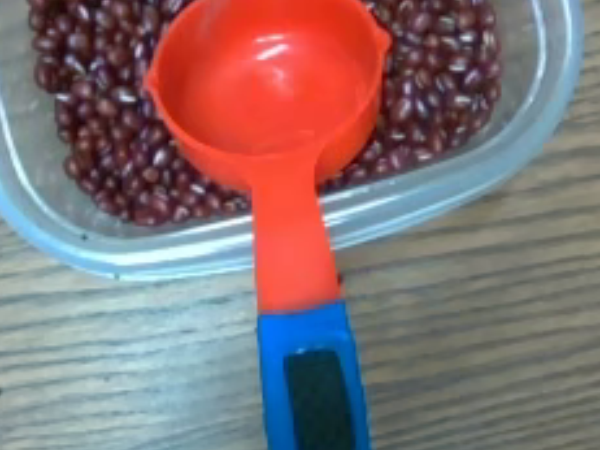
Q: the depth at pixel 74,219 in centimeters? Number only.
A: 22.9
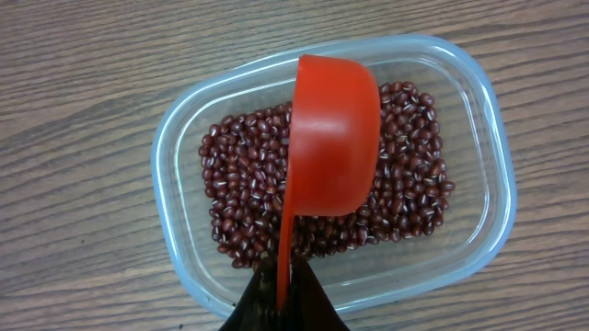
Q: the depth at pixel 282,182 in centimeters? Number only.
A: 16.5
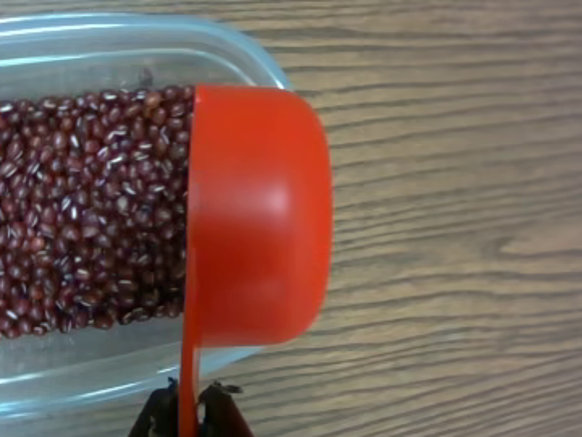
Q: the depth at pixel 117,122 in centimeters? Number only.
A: 19.7
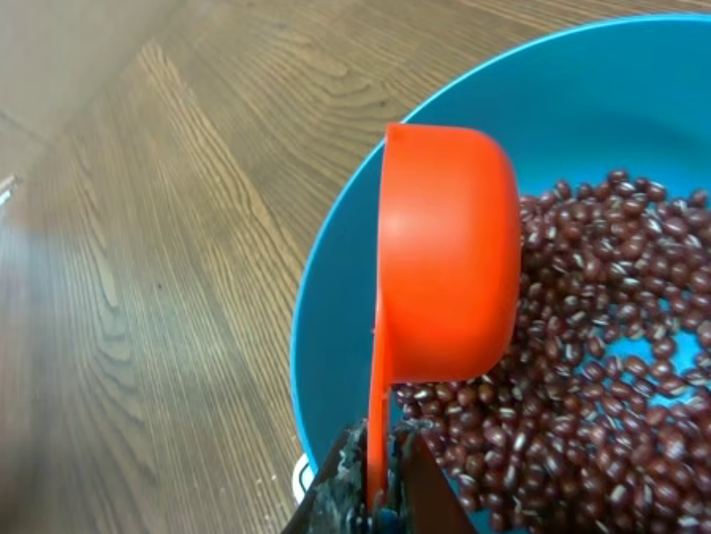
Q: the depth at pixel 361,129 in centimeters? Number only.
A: 37.8
